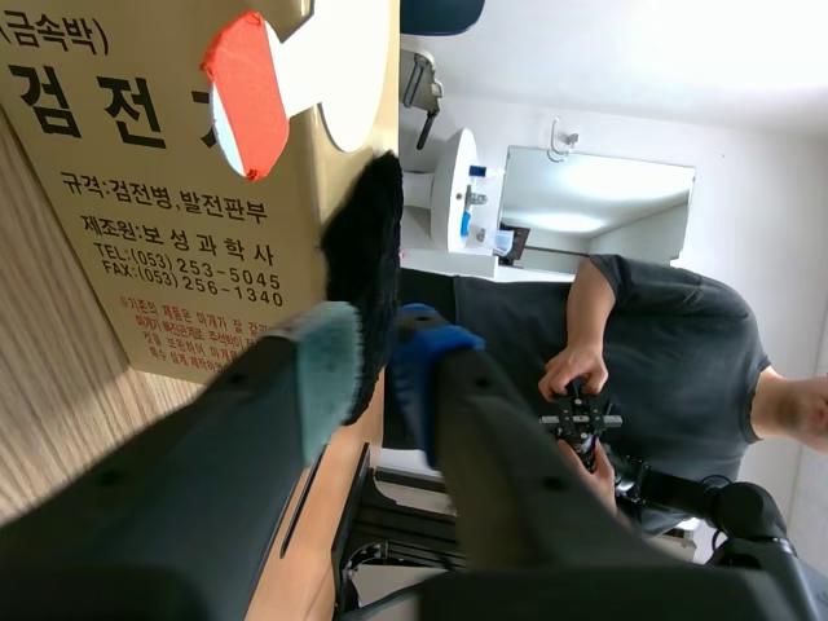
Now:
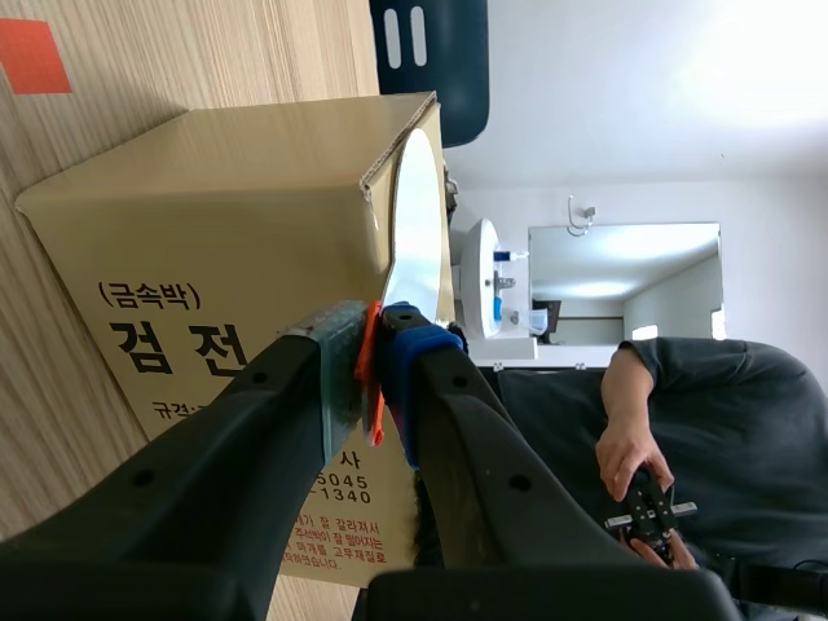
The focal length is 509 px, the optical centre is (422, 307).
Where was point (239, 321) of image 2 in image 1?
[152, 78]
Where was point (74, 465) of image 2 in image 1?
out of view
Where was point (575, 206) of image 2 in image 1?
[558, 130]
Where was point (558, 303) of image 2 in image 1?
[526, 231]
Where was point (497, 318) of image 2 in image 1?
[463, 233]
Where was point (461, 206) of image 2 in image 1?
[443, 111]
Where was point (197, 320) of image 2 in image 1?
[105, 69]
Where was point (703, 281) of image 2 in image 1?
[668, 228]
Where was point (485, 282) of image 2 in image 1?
[457, 195]
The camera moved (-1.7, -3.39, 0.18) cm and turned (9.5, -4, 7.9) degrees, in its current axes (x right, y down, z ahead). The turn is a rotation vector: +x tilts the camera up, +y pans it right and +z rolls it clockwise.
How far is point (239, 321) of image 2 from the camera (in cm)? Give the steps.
In image 1: (152, 78)
Lens distortion: small
Corrected for the turn = (152, 78) rotated by (-9.5, 4, -7.9) degrees = (188, 212)
Parallax in y = 212 - 321 = -109 px
Pixels from centre = 212 - 307 = -95 px
Depth = (focal length * move down - pixels from centre * move ahead) / parallax = (509 * (-3.39) - (-95) * 0.18) / (-109) = (-1725.51 - (-17.1)) / (-109) = -1708.41 / (-109) = 15.7 cm
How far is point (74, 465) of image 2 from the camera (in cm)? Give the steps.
In image 1: out of view, so can't triangulate
Depth by eye ~ 17.0 cm
